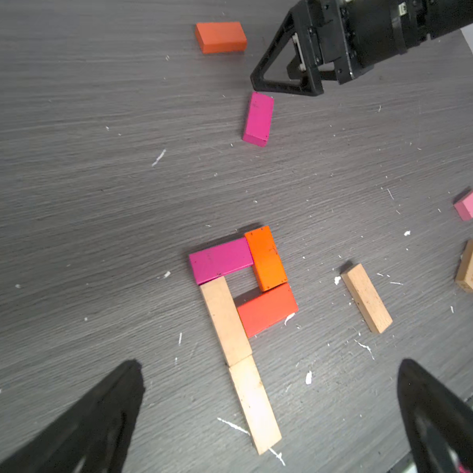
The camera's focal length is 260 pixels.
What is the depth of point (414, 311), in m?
0.342
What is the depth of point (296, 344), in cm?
28.2
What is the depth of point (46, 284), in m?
0.224
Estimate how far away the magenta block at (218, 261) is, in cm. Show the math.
Physical span ≈ 6.0 cm
Opposite edges: (192, 270), (250, 251)
Span in the image = sqrt((250 - 192)^2 + (270 - 251)^2) = 61 px
Distance = focal length * physical span / span in the image = 260 * 6.0 / 61 = 25.6 cm
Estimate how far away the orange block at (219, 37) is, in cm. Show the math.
Physical span ≈ 6.4 cm
Opposite edges: (197, 38), (245, 37)
Span in the image = sqrt((245 - 197)^2 + (38 - 37)^2) = 48 px
Distance = focal length * physical span / span in the image = 260 * 6.4 / 48 = 34.7 cm
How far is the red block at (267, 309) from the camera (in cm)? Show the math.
Physical span ≈ 5.9 cm
Opposite edges: (242, 323), (293, 295)
Span in the image = sqrt((293 - 242)^2 + (323 - 295)^2) = 58 px
Distance = focal length * physical span / span in the image = 260 * 5.9 / 58 = 26.4 cm
